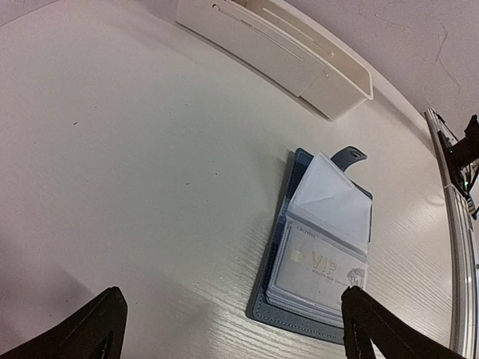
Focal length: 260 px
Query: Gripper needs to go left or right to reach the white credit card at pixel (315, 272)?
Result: right
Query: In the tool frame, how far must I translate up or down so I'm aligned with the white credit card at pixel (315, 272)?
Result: 53 mm down
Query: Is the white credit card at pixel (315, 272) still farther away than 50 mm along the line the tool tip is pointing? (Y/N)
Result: Y
